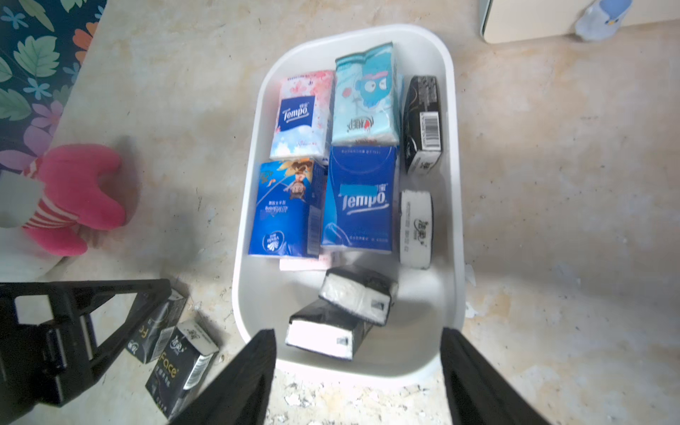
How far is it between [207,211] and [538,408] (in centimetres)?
34.7

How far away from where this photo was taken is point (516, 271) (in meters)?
0.191

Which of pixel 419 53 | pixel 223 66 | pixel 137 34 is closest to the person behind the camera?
pixel 419 53

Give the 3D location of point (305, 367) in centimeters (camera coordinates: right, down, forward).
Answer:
(-2.7, 9.5, 15.2)

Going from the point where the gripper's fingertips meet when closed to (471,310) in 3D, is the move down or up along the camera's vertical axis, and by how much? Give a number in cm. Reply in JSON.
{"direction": "down", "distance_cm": 2.7}

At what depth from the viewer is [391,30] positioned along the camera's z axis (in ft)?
0.626

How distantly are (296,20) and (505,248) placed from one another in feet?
1.125

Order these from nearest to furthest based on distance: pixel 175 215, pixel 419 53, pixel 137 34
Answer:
pixel 419 53
pixel 175 215
pixel 137 34

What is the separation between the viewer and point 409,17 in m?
0.266

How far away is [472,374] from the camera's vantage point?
0.232 ft

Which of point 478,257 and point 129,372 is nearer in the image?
point 478,257

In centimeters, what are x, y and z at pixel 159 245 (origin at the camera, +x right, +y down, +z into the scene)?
(-22.9, 4.2, 28.9)

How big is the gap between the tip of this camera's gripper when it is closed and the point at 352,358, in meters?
0.063

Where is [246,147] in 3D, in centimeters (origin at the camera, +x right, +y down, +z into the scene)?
(-12.1, -6.9, 28.6)

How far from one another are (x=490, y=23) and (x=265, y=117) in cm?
21.4

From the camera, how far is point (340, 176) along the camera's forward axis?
175 millimetres

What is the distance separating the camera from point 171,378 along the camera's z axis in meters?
0.222

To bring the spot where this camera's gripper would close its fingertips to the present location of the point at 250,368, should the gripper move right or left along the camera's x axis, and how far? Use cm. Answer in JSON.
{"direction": "left", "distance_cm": 3.1}

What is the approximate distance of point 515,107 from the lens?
21.7 cm

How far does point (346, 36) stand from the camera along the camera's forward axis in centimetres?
19.9

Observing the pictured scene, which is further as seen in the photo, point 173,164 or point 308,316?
point 173,164

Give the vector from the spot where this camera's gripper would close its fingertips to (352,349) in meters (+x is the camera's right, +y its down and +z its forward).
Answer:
(0.002, 0.031, 0.052)

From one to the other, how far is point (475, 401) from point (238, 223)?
25.6 centimetres

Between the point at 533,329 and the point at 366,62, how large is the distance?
23.3 cm

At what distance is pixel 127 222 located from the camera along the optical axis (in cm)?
30.9

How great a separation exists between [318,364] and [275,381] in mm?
100

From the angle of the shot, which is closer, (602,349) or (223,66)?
(602,349)
